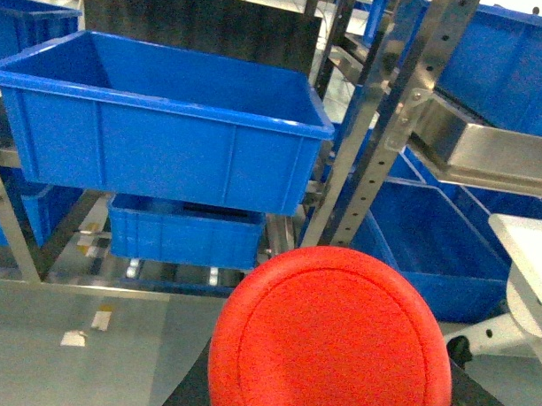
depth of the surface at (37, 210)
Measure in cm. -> about 88.4 cm
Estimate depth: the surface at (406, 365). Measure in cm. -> about 6.4 cm
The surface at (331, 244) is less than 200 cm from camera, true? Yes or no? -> yes
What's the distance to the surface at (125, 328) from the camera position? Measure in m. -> about 1.081 m
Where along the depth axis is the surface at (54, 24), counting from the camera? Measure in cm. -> about 96.6 cm
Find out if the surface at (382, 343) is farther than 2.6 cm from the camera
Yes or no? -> yes
